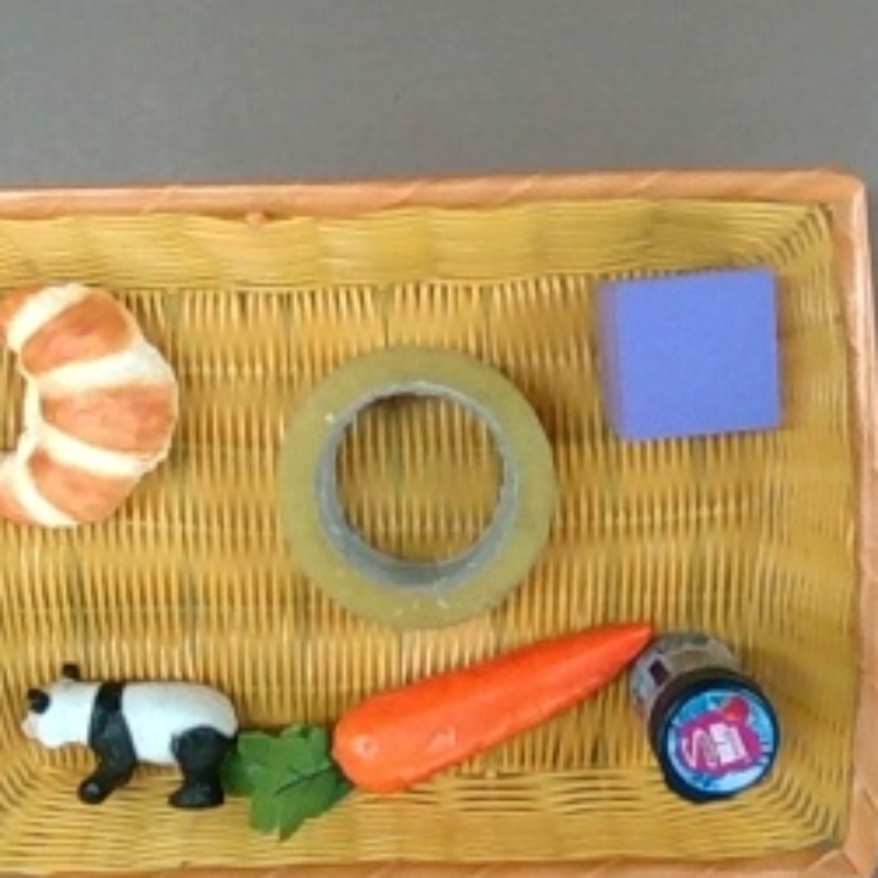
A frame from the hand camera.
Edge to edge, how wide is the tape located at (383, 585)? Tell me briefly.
11 cm or so.
